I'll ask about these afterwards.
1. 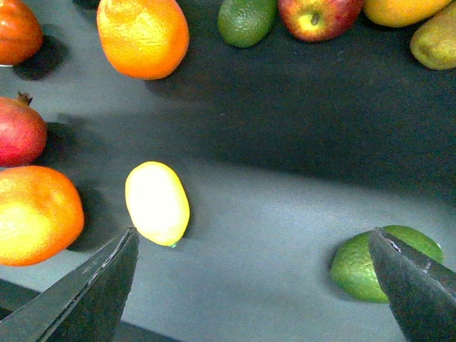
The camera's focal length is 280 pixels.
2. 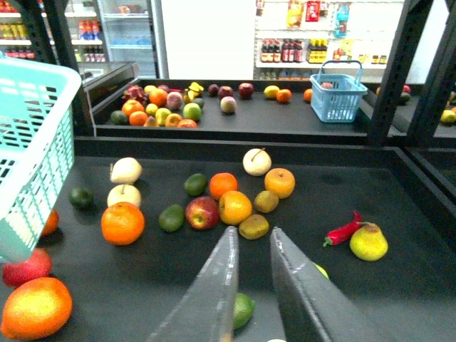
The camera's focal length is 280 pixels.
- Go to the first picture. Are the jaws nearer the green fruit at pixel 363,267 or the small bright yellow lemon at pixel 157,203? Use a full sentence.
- Given the green fruit at pixel 363,267 and the small bright yellow lemon at pixel 157,203, the closer one to the gripper is the green fruit.
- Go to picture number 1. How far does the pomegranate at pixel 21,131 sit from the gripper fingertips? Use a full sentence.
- The distance separating the pomegranate at pixel 21,131 from the fingertips is 310 millimeters.
